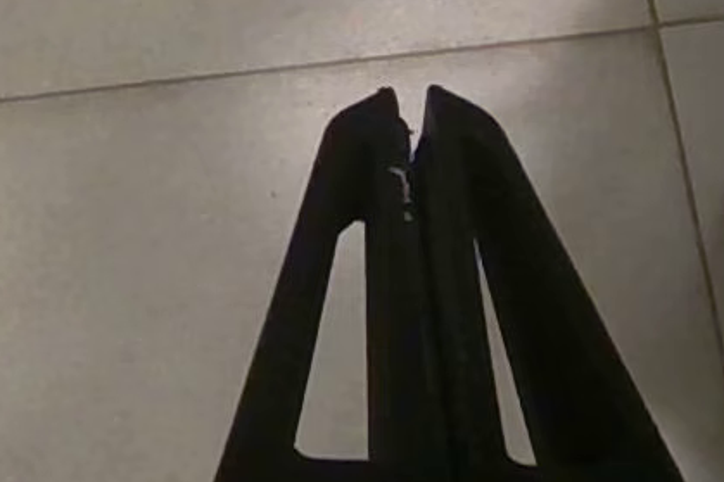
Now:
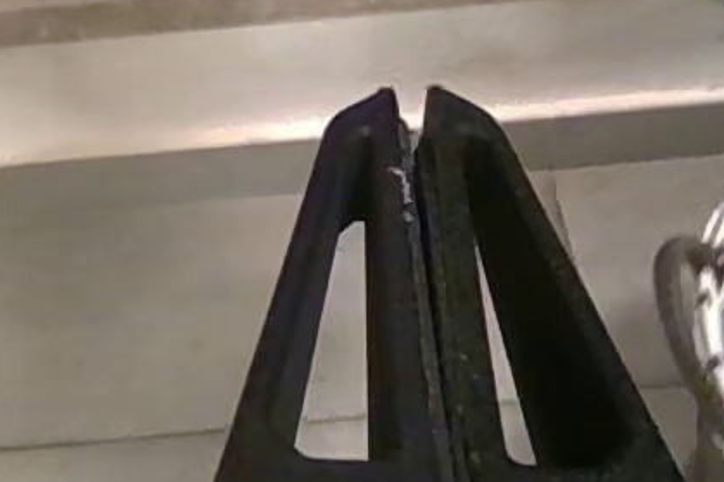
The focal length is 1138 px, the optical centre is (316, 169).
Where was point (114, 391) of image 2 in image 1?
[28, 35]
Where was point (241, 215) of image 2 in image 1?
out of view
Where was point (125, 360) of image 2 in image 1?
out of view
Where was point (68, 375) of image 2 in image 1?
out of view
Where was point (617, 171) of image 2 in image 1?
out of view
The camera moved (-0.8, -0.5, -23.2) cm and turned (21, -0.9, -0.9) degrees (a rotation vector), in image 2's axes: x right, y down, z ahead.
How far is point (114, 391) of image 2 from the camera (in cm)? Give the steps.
Same point in image 1: (28, 35)
Lens distortion: small
With the camera's turn undone = (28, 35) rotated by (-21, 0.9, 0.9) degrees = (39, 454)
Parallax in x = 39 - 114 = -75 px
Pixels from centre = 39 - 316 = -277 px
Depth = (focal length · move right - pixels from centre · move ahead) / parallax = (1138 · (-0.8) - (-277) · (-23.2)) / (-75) = (-910.4 - 6426.4) / (-75) = -7336.8 / (-75) = 97.8 cm
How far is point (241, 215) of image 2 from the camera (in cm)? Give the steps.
Same point in image 1: out of view, so can't triangulate
Estimated depth ≈ 109.8 cm
